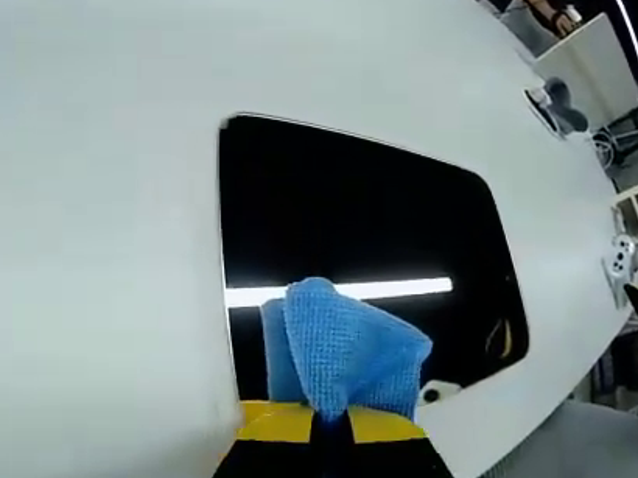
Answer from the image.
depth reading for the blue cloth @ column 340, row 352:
0.119 m
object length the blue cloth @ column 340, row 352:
0.069 m
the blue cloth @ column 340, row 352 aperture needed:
0.044 m
